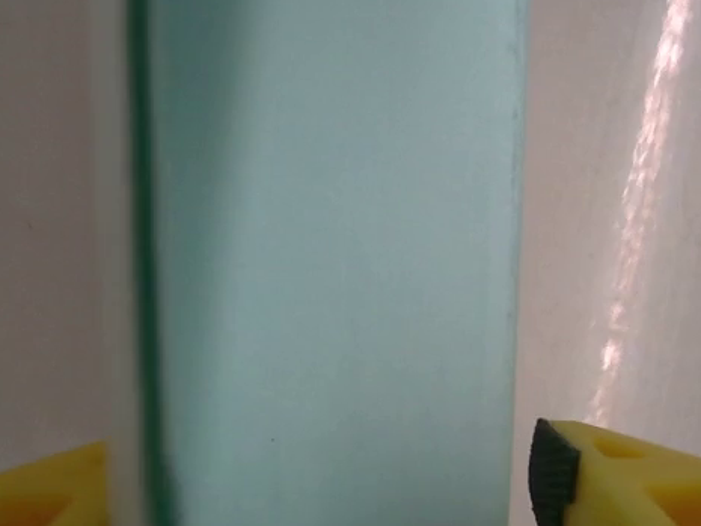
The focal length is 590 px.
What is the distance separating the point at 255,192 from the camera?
0.199 feet

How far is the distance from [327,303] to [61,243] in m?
0.125

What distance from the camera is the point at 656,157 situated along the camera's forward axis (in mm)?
162

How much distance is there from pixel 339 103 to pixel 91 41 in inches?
4.81

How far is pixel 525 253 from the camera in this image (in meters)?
0.164

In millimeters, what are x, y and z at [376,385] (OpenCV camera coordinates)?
(3, 13, 65)

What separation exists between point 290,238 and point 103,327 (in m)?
0.122

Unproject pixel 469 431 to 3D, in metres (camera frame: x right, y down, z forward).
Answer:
(0.013, 0.019, 0.067)

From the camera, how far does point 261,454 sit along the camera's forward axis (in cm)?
6.4

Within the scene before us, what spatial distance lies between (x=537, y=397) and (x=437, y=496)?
0.113 meters

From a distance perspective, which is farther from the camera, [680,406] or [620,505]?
[680,406]

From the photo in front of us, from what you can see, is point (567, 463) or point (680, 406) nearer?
point (567, 463)

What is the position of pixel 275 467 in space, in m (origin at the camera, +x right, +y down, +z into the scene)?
(-0.008, 0.022, 0.065)

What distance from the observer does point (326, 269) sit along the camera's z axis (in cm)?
6.3

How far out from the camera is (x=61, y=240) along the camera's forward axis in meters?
0.161

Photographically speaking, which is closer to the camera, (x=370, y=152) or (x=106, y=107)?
(x=370, y=152)

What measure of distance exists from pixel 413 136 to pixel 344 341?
0.91 inches

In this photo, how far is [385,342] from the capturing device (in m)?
0.065

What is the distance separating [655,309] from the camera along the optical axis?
0.168 metres

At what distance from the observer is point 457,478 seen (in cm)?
6.8

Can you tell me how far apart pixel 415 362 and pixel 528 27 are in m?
0.123
